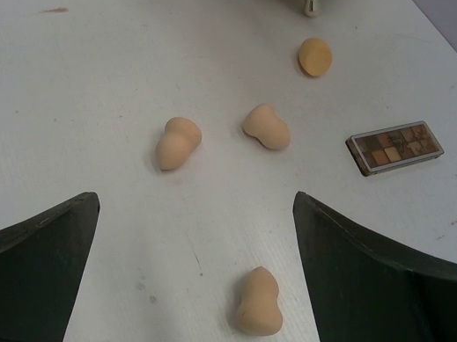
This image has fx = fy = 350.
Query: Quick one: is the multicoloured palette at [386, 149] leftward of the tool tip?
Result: no
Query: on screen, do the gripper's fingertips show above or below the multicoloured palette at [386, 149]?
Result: The gripper's fingertips appear below the multicoloured palette at [386, 149] in the 2D image.
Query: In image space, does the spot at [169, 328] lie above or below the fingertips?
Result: In the 2D image, the spot at [169, 328] is below the fingertips.
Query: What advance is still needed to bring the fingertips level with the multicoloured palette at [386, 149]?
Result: Estimated 0.204 meters.
